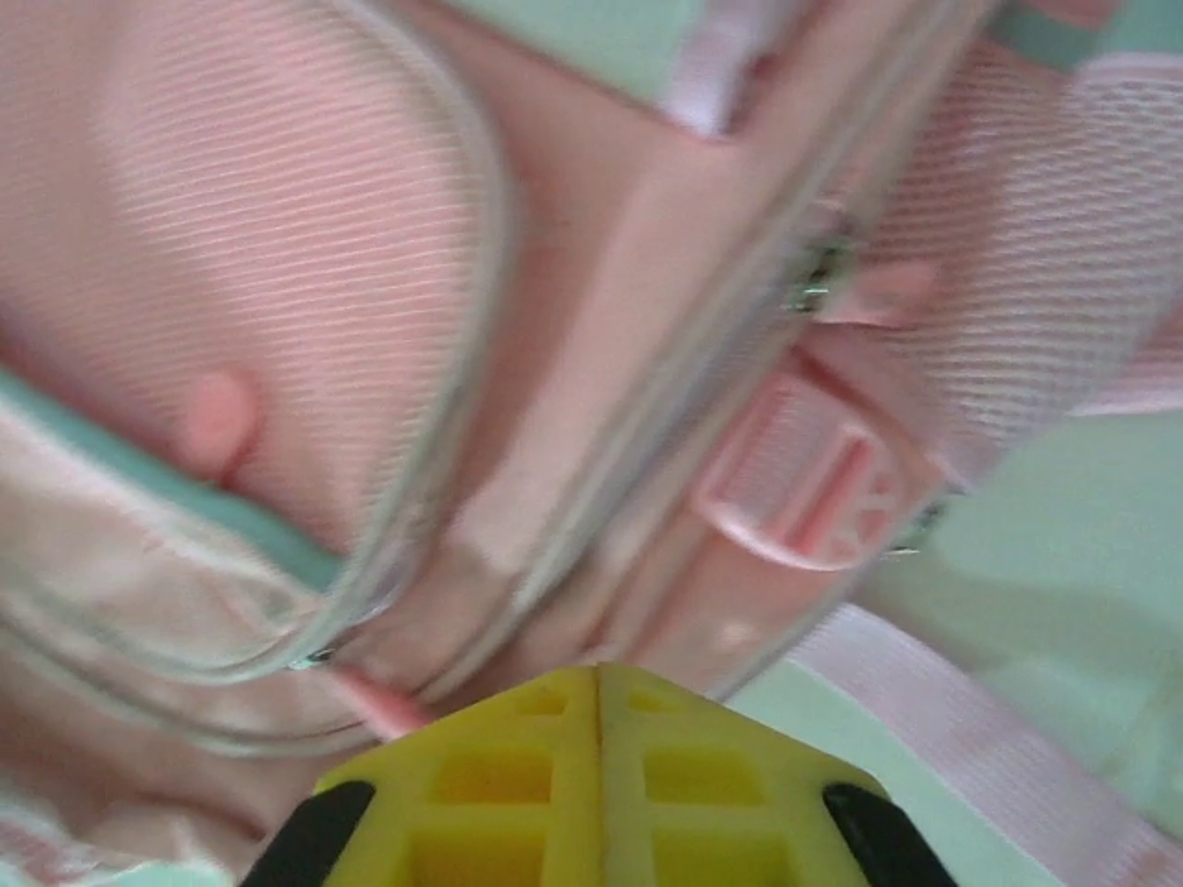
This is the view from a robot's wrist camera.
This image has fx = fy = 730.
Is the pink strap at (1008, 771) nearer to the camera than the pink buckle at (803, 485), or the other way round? The pink buckle.
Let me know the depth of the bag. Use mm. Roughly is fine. 136 mm.
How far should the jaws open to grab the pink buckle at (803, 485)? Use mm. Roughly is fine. 34 mm.
